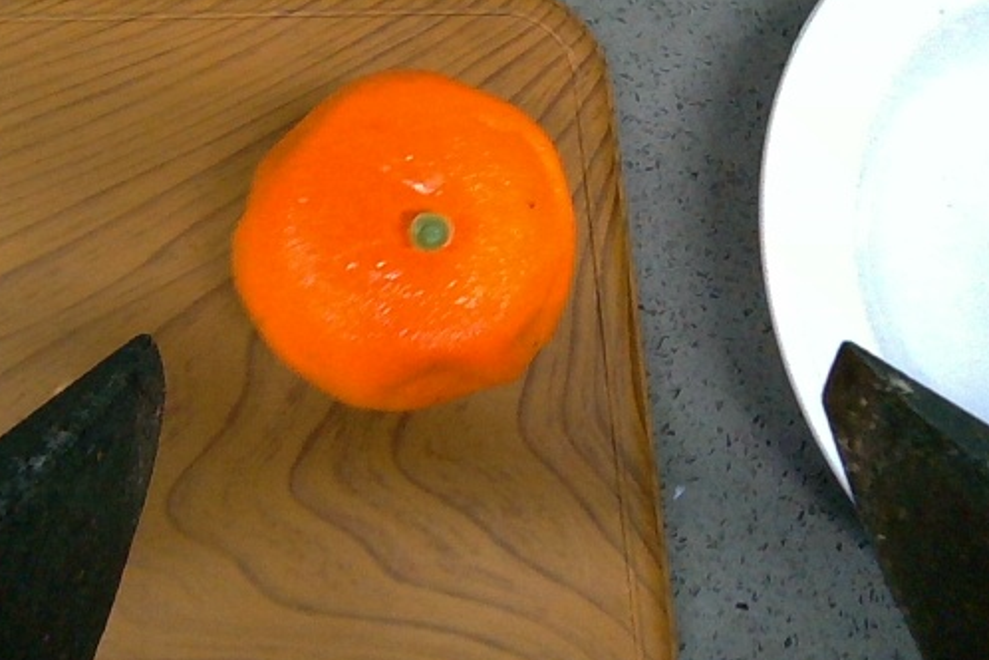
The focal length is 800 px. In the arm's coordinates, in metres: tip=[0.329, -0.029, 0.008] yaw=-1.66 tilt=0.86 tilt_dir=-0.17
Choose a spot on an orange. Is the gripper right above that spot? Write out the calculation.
Orange: at (404, 237)
Going straight down, the gripper lands at: (404, 433)
Offset right in the picture: about -0.008 m
Offset up in the picture: about 0.031 m
Picture right, in the arm's axes = (cos(yaw), sin(yaw)) = (cos(-1.66), sin(-1.66)) = (-0.089, -0.996)
Picture up, in the arm's axes = (-sin(yaw), cos(yaw)) = (0.996, -0.089)
Move = offset right * picture right + offset up * picture up = -0.008 * (-0.089, -0.996) + 0.031 * (0.996, -0.089) = (0.032, 0.005) m
New position = tip + move = (0.329, -0.029) + (0.032, 0.005) = (0.361, -0.024) m
Distance to move = sqrt(0.032^2 + 0.005^2) = 0.032 m
Lined up (within 0.02 m)? 0.032 >= 0.02, so no
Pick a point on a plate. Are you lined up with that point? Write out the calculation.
Plate: at (906, 152)
Going straight down, the gripper lands at: (404, 433)
Offset right in the picture: about 0.152 m
Offset up in the picture: about 0.087 m
Picture right, in the arm's axes = (cos(yaw), sin(yaw)) = (cos(-1.66), sin(-1.66)) = (-0.089, -0.996)
Picture up, in the arm's axes = (-sin(yaw), cos(yaw)) = (0.996, -0.089)
Move = offset right * picture right + offset up * picture up = 0.152 * (-0.089, -0.996) + 0.087 * (0.996, -0.089) = (0.073, -0.159) m
New position = tip + move = (0.329, -0.029) + (0.073, -0.159) = (0.402, -0.188) m
Distance to move = sqrt(0.073^2 + (-0.159)^2) = 0.175 m
Lined up (within 0.02 m)? 0.175 >= 0.02, so no
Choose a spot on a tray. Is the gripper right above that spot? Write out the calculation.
Tray: at (14, 164)
Going straight down, the gripper lands at: (404, 433)
Offset right in the picture: about -0.103 m
Offset up in the picture: about 0.062 m
Picture right, in the arm's axes = (cos(yaw), sin(yaw)) = (cos(-1.66), sin(-1.66)) = (-0.089, -0.996)
Picture up, in the arm's axes = (-sin(yaw), cos(yaw)) = (0.996, -0.089)
Move = offset right * picture right + offset up * picture up = -0.103 * (-0.089, -0.996) + 0.062 * (0.996, -0.089) = (0.071, 0.097) m
New position = tip + move = (0.329, -0.029) + (0.071, 0.097) = (0.400, 0.068) m
Distance to move = sqrt(0.071^2 + 0.097^2) = 0.120 m
Lined up (within 0.02 m)? 0.120 >= 0.02, so no
